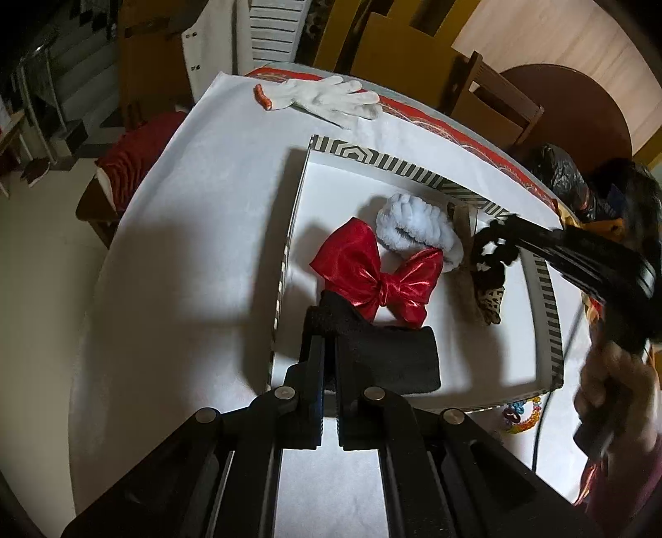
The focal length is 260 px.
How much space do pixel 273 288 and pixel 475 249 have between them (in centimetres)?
18.8

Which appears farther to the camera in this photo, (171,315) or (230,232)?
(230,232)

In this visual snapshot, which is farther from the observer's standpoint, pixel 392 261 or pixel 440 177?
pixel 440 177

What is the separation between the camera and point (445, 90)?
63.8cm

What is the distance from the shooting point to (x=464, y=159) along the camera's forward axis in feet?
1.156

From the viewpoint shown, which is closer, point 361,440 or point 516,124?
point 361,440

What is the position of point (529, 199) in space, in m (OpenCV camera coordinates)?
(0.418, -0.167, 0.399)

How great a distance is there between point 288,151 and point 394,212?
0.435ft

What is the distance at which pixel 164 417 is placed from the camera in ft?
0.405

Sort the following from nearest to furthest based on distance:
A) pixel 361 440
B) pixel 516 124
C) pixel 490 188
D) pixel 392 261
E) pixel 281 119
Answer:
pixel 361 440, pixel 392 261, pixel 281 119, pixel 490 188, pixel 516 124

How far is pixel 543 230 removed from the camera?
15.7cm

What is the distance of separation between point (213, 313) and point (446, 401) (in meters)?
0.198

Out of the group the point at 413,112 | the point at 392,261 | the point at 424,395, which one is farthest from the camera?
the point at 413,112

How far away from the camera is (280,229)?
0.662 feet

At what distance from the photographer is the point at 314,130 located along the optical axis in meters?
0.267

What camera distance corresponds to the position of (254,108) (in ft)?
0.845

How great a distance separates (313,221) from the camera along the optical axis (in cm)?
21.0

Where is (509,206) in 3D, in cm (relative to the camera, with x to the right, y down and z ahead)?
(30.1, -12.1, 34.4)

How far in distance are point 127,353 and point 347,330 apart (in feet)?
0.510

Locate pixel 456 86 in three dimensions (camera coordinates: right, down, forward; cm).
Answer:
(41.7, -63.7, 59.1)

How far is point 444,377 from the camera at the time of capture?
19.0cm

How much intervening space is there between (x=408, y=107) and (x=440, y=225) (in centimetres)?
32.5

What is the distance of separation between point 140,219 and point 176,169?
0.063 meters
